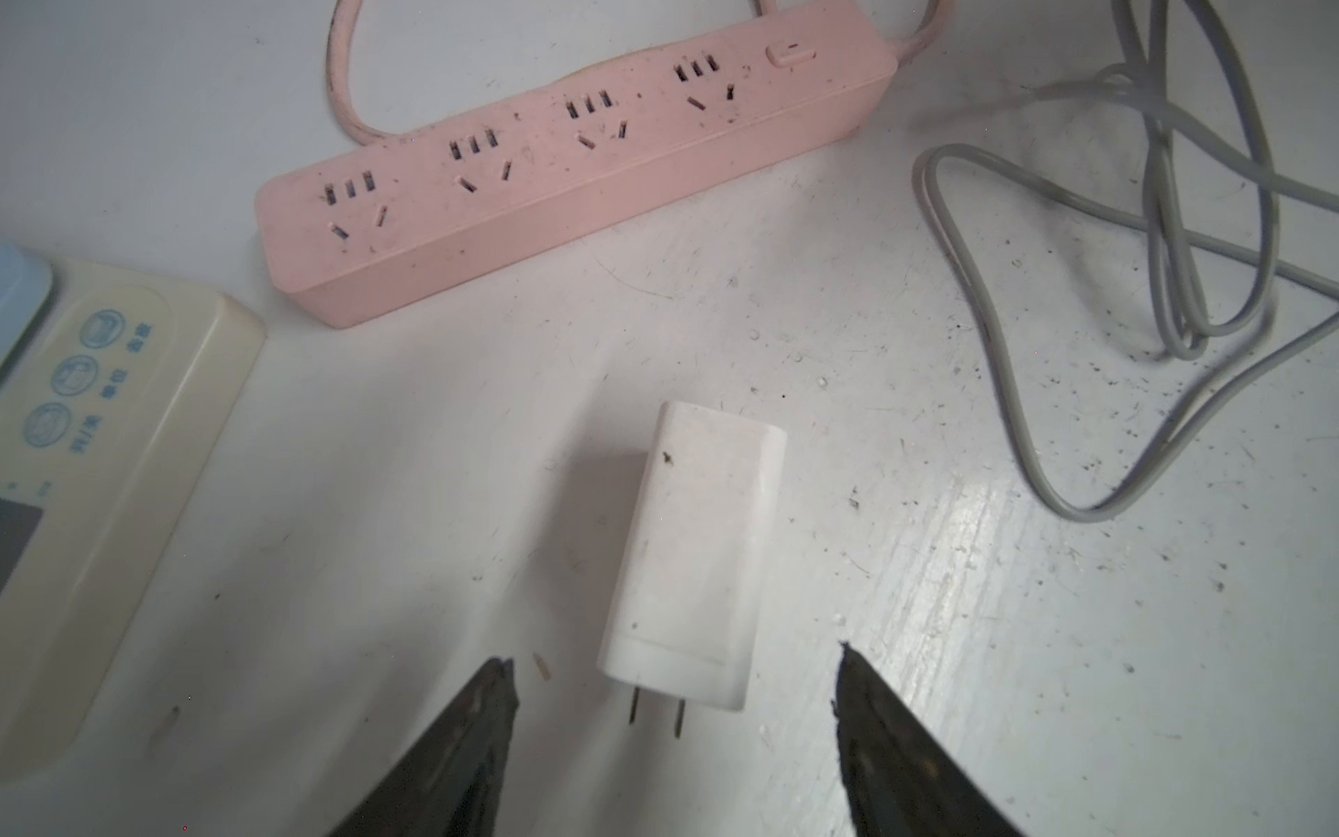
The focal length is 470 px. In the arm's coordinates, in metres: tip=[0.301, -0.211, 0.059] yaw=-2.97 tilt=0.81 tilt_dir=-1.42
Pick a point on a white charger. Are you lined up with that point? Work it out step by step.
White charger: at (690, 558)
Where the gripper would land if lowered straight down: (666, 674)
Error right in the picture ≈ 0.005 m
Error up in the picture ≈ 0.021 m
Picture right, in the arm's axes = (cos(yaw), sin(yaw)) = (cos(-2.97), sin(-2.97)) = (-0.985, -0.171)
Picture up, in the arm's axes = (-sin(yaw), cos(yaw)) = (0.171, -0.985)
Move = error right × picture right + error up × picture up = 0.005 × (-0.985, -0.171) + 0.021 × (0.171, -0.985) = (-0.001, -0.022) m
New position = tip + move = (0.301, -0.211) + (-0.001, -0.022) = (0.300, -0.233) m
Distance to move = √((-0.001)² + (-0.022)²) = 0.022 m
Lined up (within 0.02 m)? 0.022 ≥ 0.02, so no
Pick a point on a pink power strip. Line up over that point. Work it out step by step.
Pink power strip: at (579, 166)
Where the gripper would land if lowered straight down: (666, 674)
Error right in the picture ≈ -0.028 m
Error up in the picture ≈ 0.141 m
Picture right, in the arm's axes = (cos(yaw), sin(yaw)) = (cos(-2.97), sin(-2.97)) = (-0.985, -0.171)
Picture up, in the arm's axes = (-sin(yaw), cos(yaw)) = (0.171, -0.985)
Move = error right × picture right + error up × picture up = -0.028 × (-0.985, -0.171) + 0.141 × (0.171, -0.985) = (0.052, -0.134) m
New position = tip + move = (0.301, -0.211) + (0.052, -0.134) = (0.353, -0.345) m
Distance to move = √(0.052² + (-0.134)²) = 0.144 m
Lined up before the move (within 0.02 m)? 0.144 ≥ 0.02, so no
